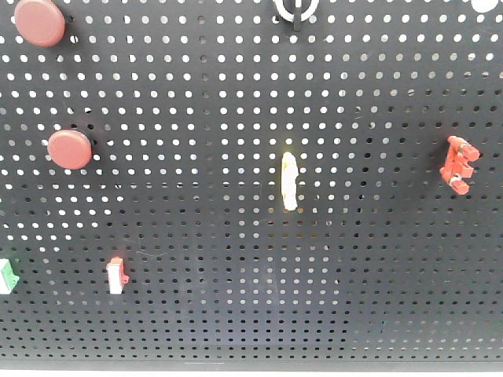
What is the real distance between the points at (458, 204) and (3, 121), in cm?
46.4
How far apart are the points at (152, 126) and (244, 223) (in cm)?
14.1
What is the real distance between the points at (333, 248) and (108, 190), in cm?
25.1
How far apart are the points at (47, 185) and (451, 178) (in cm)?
40.4
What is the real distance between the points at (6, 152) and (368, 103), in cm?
35.5
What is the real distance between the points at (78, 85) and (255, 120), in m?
0.166
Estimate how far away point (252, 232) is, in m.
0.427
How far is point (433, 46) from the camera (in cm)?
34.2
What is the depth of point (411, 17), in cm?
33.1
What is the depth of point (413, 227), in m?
0.425
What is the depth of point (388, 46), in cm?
34.2
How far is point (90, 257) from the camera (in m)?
0.440
